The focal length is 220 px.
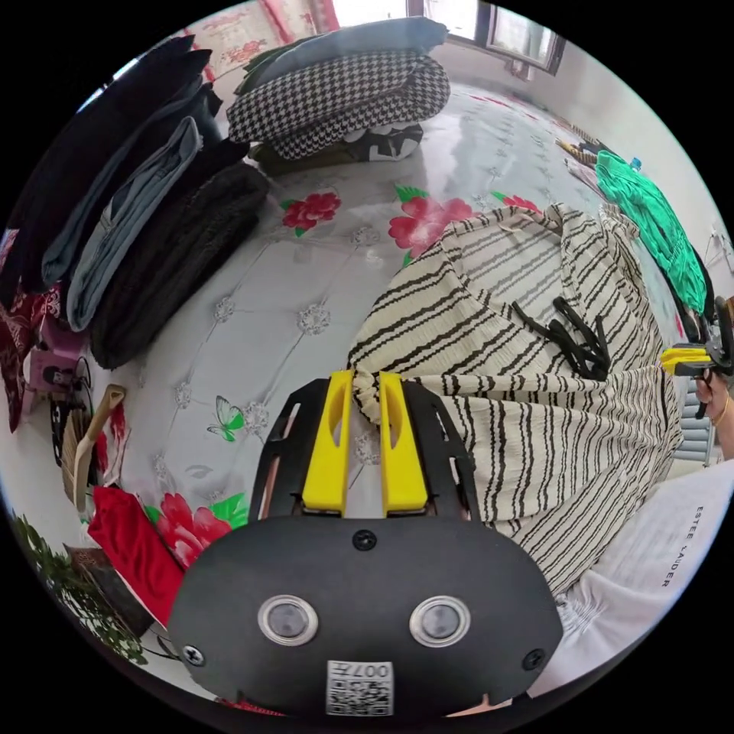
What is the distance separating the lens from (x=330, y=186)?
0.839 feet

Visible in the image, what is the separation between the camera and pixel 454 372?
198mm

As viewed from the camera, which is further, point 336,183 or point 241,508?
point 336,183

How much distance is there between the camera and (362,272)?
227 mm

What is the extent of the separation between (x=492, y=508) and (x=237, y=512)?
27.9 centimetres

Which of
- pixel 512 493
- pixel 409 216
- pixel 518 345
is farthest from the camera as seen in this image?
pixel 409 216

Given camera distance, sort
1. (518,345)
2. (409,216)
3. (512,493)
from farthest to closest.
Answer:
(409,216), (518,345), (512,493)

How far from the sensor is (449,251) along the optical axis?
222mm

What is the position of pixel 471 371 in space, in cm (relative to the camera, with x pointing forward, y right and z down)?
(19.7, 9.7, -0.3)

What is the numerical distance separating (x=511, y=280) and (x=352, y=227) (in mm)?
209

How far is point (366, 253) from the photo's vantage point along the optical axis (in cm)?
23.1

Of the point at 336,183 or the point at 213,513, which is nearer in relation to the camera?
the point at 213,513

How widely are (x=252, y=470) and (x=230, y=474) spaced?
0.109ft

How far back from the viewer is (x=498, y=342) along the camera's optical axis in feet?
0.662

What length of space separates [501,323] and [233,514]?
0.377 metres

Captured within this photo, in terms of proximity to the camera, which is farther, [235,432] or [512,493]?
[235,432]

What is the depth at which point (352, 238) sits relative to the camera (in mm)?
235

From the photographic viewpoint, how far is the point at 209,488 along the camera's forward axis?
197 mm

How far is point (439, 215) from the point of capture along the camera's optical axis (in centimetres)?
23.6

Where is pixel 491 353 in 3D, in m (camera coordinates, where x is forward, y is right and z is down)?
(0.200, 0.122, -0.021)

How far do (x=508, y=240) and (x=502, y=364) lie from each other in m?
0.182

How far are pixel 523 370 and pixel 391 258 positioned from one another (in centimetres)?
19.0

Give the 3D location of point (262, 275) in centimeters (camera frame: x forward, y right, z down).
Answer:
(23.4, -13.6, -12.3)
